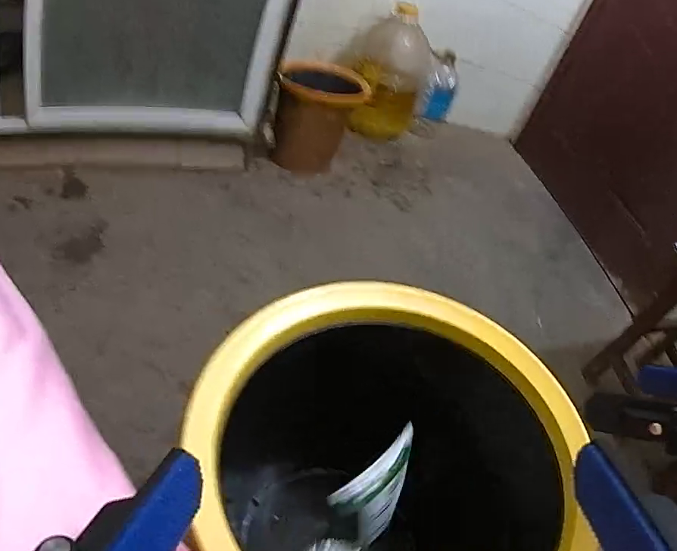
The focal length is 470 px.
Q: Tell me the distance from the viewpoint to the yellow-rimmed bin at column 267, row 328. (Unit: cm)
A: approximately 29.7 cm
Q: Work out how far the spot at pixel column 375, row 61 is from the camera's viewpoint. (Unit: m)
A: approximately 1.463 m
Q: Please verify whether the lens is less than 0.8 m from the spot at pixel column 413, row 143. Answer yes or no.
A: no
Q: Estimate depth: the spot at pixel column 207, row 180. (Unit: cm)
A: approximately 119.0 cm
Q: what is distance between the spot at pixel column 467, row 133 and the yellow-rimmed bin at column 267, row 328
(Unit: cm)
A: approximately 184.8 cm
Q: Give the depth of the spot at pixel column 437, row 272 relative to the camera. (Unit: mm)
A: approximately 1172 mm
